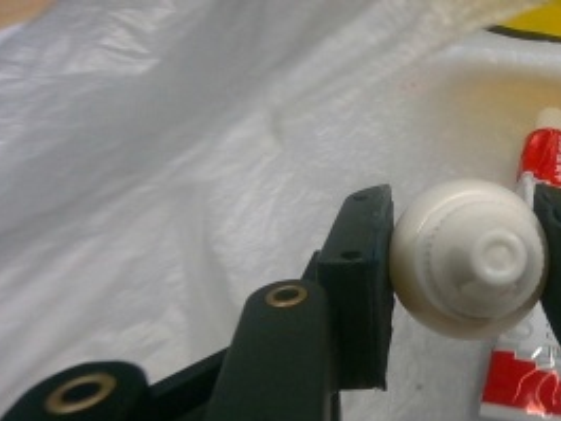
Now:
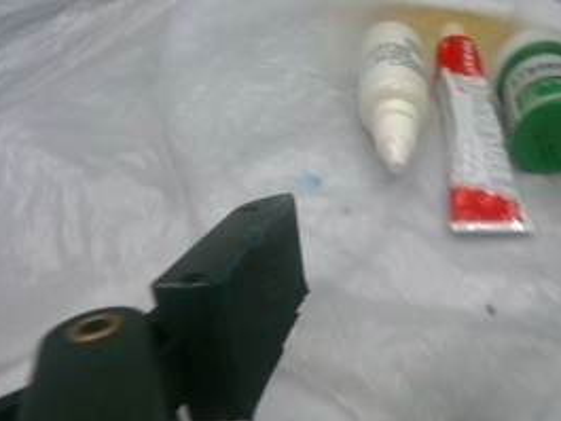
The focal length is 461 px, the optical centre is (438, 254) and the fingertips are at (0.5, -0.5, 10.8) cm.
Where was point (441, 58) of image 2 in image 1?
[527, 158]
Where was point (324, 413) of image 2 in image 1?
out of view
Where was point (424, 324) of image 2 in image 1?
out of view
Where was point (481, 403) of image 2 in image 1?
out of view
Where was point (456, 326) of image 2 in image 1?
out of view
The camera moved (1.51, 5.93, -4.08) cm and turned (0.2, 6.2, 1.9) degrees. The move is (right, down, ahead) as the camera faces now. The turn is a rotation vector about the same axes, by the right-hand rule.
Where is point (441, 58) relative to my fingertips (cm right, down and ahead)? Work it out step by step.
Match in image 1: (527, 158)
Lens distortion: small
Without the rotation = (527, 158) rotated by (-0.2, -6.2, -1.9) degrees = (473, 159)
Parallax in y = 159 − 58 = 101 px
Pixels from centre = 159 − 254 = -95 px
Depth = (focal length × move down − pixels from centre × move ahead) / parallax = (461 × 5.93 − (-95) × (-4.08)) / 101 = (2733.73 − 387.6) / 101 = 2346.13 / 101 = 23.2 cm
Right of the camera = (x − centre x) × depth / focal length = (441 − 438) × 23.2 / 461 = 0.2 cm
Down from the camera = (y − centre y) × depth / focal length = (58 − 254) × 23.2 / 461 = -9.9 cm
Offset = (right, down, depth) − fingertips = (0.2, -9.9, 23.2) − (0.5, -0.5, 10.8) = (-0.3, -9.4, 12.4) cm
Between the fingers? no
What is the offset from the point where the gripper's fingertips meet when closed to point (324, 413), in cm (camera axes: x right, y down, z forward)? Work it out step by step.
Match in image 1: out of view, so can't triangulate
Depth ≈ 13.7 cm
Right of the camera = (x − centre x) × depth / focal length = (324 − 438) × 13.7 / 461 = -3.4 cm
Down from the camera = (y − centre y) × depth / focal length = (413 − 254) × 13.7 / 461 = 4.7 cm
Offset = (right, down, depth) − fingertips = (-3.4, 4.7, 13.7) − (0.5, -0.5, 10.8) = (-3.9, 5.2, 2.9) cm
Between the fingers? no
